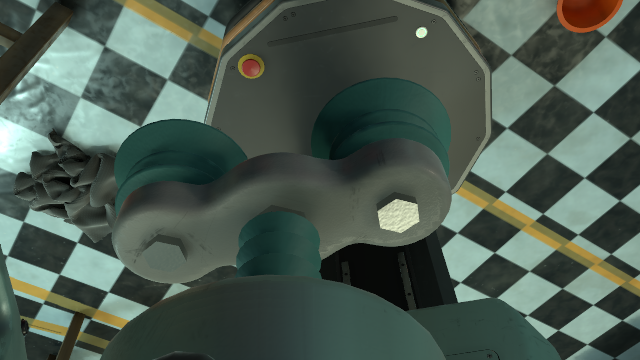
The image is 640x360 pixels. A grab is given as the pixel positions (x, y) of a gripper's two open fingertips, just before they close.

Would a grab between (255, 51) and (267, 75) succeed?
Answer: No

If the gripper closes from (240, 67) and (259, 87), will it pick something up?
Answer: No

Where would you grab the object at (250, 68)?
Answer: [[235, 69], [266, 64]]

